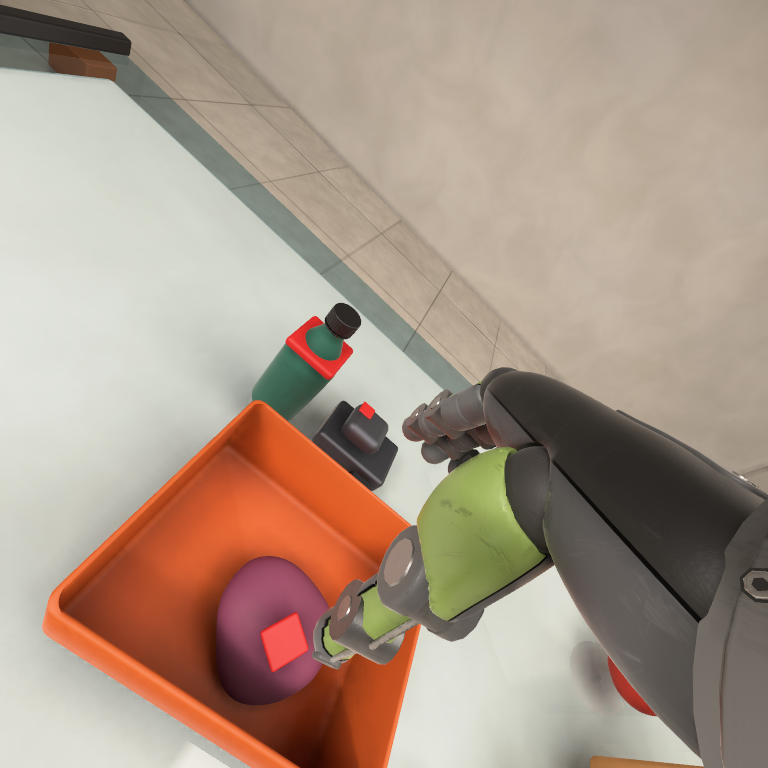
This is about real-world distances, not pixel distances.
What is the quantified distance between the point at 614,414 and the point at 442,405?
82 mm

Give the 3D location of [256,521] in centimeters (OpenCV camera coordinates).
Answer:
(-11.9, 12.9, 34.5)

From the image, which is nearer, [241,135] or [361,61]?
[241,135]

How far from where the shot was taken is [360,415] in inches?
17.11

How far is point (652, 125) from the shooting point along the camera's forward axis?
227.4 cm

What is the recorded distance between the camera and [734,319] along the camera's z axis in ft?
8.787

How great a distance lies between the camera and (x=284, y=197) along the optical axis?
2.124 meters

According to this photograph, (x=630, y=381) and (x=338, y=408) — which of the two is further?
(x=630, y=381)

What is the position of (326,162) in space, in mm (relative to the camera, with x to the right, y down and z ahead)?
(-430, -1656, 2759)

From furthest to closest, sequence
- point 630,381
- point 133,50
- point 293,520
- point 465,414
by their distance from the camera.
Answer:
1. point 630,381
2. point 133,50
3. point 293,520
4. point 465,414

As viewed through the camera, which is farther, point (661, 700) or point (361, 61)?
point (361, 61)

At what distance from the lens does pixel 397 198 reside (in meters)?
2.988

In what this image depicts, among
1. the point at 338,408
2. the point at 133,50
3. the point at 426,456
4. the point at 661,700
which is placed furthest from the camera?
the point at 133,50

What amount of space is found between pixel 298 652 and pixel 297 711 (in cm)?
8.7

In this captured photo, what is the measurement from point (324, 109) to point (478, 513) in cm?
349.3

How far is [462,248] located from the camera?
3032 mm

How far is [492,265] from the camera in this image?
9.930 feet

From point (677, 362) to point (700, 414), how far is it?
1.846 ft

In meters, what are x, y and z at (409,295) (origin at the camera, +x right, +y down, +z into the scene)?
(0.168, -0.583, 2.430)

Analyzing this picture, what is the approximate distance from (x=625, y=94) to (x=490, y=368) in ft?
6.012

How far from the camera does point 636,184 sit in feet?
8.040

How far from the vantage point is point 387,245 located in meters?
2.636

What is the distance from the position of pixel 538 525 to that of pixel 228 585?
279 mm
